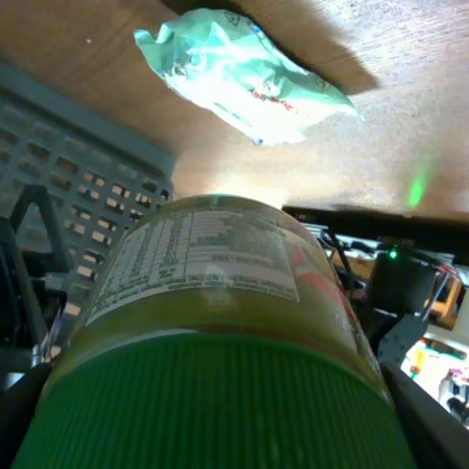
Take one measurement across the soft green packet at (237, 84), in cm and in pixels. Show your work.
True size ≈ 5.2 cm
Opposite edges: (215, 112), (271, 42)
Apparent size = √((271 − 215)² + (112 − 42)²) = 90 px
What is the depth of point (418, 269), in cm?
44.1
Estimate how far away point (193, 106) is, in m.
0.388
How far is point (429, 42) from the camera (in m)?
0.193
